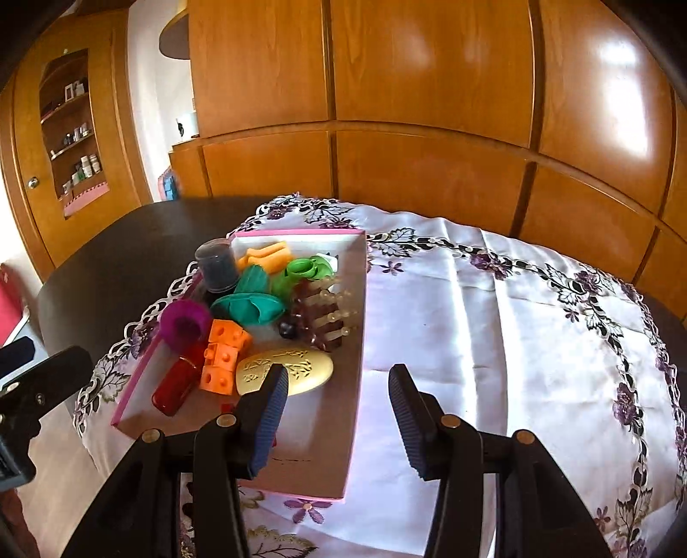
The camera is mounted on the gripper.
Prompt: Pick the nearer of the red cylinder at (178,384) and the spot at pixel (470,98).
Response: The red cylinder at (178,384).

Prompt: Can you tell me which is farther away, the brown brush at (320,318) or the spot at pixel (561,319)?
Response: The spot at pixel (561,319).

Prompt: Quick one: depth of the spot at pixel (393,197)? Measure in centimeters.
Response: 49.6 centimetres.

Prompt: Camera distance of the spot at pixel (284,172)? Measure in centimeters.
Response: 54.5 centimetres.

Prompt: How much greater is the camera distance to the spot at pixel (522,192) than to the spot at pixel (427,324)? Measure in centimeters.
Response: 12.4 centimetres.

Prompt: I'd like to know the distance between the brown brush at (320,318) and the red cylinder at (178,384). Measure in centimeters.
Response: 13.2 centimetres.

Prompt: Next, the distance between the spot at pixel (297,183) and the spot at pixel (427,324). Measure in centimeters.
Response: 45.3 centimetres.

